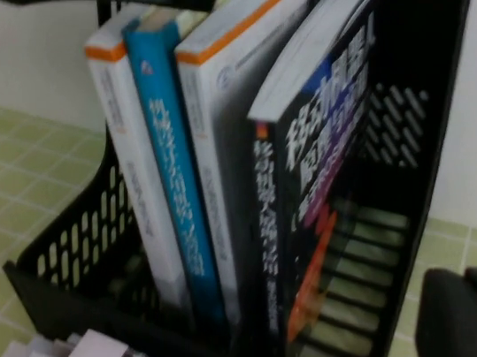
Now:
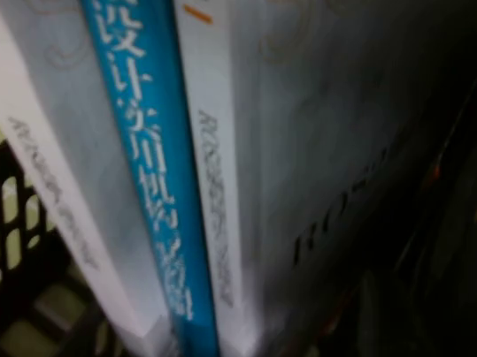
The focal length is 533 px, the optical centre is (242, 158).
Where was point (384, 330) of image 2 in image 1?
on the gripper
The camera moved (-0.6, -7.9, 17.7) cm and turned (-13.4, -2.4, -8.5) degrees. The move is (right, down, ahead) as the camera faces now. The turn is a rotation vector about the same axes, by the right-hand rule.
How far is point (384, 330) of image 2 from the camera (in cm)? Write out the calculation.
In image 1: it moves with the camera, so can't triangulate
Depth ≈ 8.5 cm
